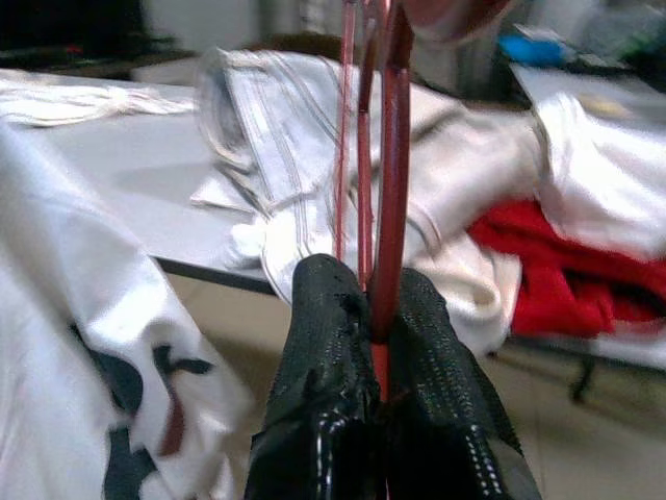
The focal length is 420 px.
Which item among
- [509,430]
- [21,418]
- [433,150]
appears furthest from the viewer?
[433,150]

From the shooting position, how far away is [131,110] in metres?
0.800

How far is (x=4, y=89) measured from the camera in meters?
0.725

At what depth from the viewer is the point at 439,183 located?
1.062ft

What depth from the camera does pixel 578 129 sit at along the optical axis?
1.074ft

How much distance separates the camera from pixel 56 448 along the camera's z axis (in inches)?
10.40

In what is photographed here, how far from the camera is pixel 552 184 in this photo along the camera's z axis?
311 millimetres

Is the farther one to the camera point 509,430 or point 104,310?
point 104,310

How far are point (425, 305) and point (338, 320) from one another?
17 mm

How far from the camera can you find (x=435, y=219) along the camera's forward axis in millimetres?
309

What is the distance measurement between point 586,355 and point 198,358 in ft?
0.881

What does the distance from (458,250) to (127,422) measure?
0.268m

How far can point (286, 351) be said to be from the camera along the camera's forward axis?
6.7cm

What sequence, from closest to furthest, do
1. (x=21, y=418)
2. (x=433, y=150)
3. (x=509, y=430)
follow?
1. (x=509, y=430)
2. (x=21, y=418)
3. (x=433, y=150)

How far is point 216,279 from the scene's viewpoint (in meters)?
0.358

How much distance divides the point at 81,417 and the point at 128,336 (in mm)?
63

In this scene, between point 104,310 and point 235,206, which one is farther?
point 235,206

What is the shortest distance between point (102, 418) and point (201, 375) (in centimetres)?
6.7

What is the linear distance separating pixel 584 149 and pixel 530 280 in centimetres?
11.1

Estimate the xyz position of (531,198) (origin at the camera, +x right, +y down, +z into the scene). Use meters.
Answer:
(0.155, -0.038, 0.337)

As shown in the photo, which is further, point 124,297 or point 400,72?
point 124,297

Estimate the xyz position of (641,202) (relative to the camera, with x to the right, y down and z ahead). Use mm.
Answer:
(214, -31, 298)

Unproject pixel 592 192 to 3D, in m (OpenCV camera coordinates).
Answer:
(0.182, -0.039, 0.302)
